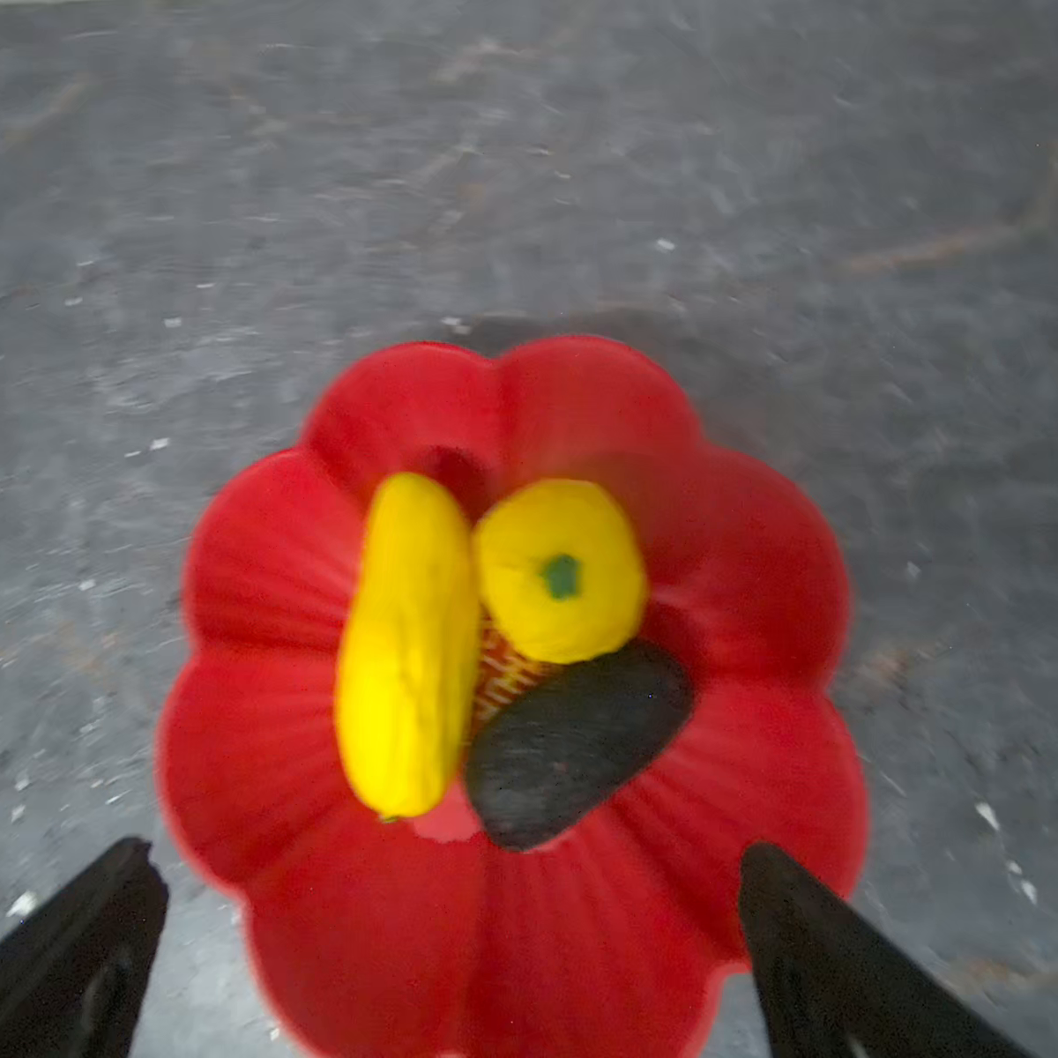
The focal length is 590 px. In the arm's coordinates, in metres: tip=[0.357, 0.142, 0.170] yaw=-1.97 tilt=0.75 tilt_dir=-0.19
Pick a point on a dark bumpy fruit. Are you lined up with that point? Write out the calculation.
Dark bumpy fruit: at (563, 747)
Spot straight below the gripper: (516, 775)
Gap right in the picture ≈ 0.017 m
Gap up in the picture ≈ 0.009 m
Picture right, in the arm's axes = (cos(yaw), sin(yaw)) = (cos(-1.97), sin(-1.97)) = (-0.389, -0.921)
Picture up, in the arm's axes = (-sin(yaw), cos(yaw)) = (0.921, -0.389)
Move = gap right × picture right + gap up × picture up = 0.017 × (-0.389, -0.921) + 0.009 × (0.921, -0.389) = (0.002, -0.019) m
Goal = tip + move = (0.357, 0.142) + (0.002, -0.019) = (0.359, 0.123) m
Length of the move = √(0.002² + (-0.019)²) = 0.019 m
Lined up (within 0.02 m)? 0.019 < 0.02, so yes
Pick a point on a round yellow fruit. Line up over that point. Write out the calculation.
Round yellow fruit: at (563, 578)
Spot straight below the gripper: (516, 775)
Gap right in the picture ≈ 0.020 m
Gap up in the picture ≈ 0.059 m
Picture right, in the arm's axes = (cos(yaw), sin(yaw)) = (cos(-1.97), sin(-1.97)) = (-0.389, -0.921)
Picture up, in the arm's axes = (-sin(yaw), cos(yaw)) = (0.921, -0.389)
Move = gap right × picture right + gap up × picture up = 0.020 × (-0.389, -0.921) + 0.059 × (0.921, -0.389) = (0.047, -0.041) m
Goal = tip + move = (0.357, 0.142) + (0.047, -0.041) = (0.404, 0.101) m
Length of the move = √(0.047² + (-0.041)²) = 0.062 m
Lined up already (within 0.02 m)? 0.062 ≥ 0.02, so no
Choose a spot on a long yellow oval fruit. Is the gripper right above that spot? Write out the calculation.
Long yellow oval fruit: at (410, 633)
Spot straight below the gripper: (516, 775)
Gap right in the picture ≈ -0.035 m
Gap up in the picture ≈ 0.045 m
Picture right, in the arm's axes = (cos(yaw), sin(yaw)) = (cos(-1.97), sin(-1.97)) = (-0.389, -0.921)
Picture up, in the arm's axes = (-sin(yaw), cos(yaw)) = (0.921, -0.389)
Move = gap right × picture right + gap up × picture up = -0.035 × (-0.389, -0.921) + 0.045 × (0.921, -0.389) = (0.055, 0.015) m
Goal = tip + move = (0.357, 0.142) + (0.055, 0.015) = (0.412, 0.157) m
Length of the move = √(0.055² + 0.015²) = 0.057 m
Lined up (within 0.02 m)? 0.057 ≥ 0.02, so no
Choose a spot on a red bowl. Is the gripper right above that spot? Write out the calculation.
Red bowl: at (428, 945)
Spot straight below the gripper: (516, 775)
Gap right in the picture ≈ -0.035 m
Gap up in the picture ≈ -0.056 m
Picture right, in the arm's axes = (cos(yaw), sin(yaw)) = (cos(-1.97), sin(-1.97)) = (-0.389, -0.921)
Picture up, in the arm's axes = (-sin(yaw), cos(yaw)) = (0.921, -0.389)
Move = gap right × picture right + gap up × picture up = -0.035 × (-0.389, -0.921) + (-0.056) × (0.921, -0.389) = (-0.038, 0.054) m
Goal = tip + move = (0.357, 0.142) + (-0.038, 0.054) = (0.319, 0.196) m
Length of the move = √((-0.038)² + 0.054²) = 0.066 m
Lined up (within 0.02 m)? 0.066 ≥ 0.02, so no
